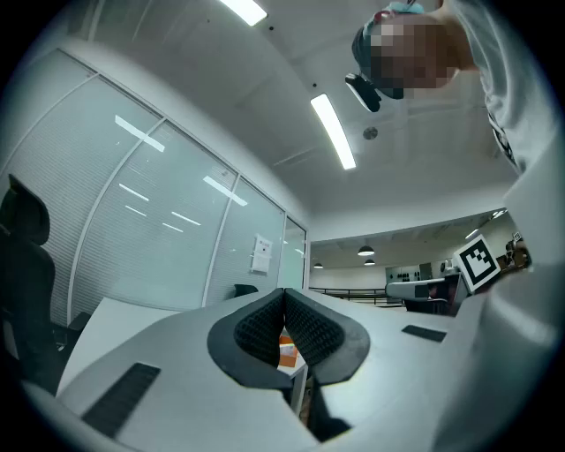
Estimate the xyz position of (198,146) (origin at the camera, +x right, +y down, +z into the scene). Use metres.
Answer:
(-1.022, -0.939, 1.303)

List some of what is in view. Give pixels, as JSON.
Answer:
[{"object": "orange container", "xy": [289, 355]}]

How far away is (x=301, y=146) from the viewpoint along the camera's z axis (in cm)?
270.8

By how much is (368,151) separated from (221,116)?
3.087 meters

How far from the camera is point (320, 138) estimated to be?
245.8cm

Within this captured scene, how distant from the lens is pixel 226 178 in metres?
1.615

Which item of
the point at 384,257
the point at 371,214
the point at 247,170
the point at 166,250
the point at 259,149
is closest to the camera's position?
the point at 166,250

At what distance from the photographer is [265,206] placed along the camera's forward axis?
7.241 feet

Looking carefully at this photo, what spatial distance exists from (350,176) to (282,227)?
243.8 cm

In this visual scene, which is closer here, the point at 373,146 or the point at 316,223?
the point at 373,146

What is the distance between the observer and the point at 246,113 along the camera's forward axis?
6.669 ft

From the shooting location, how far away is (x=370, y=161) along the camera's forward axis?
109.61 inches

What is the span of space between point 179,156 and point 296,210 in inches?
97.40

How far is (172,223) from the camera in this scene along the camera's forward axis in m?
1.030

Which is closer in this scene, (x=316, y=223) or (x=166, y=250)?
(x=166, y=250)

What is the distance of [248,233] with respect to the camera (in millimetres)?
1802

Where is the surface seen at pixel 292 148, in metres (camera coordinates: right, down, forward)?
(0.206, -1.734, 2.771)

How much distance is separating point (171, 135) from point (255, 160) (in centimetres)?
135.9
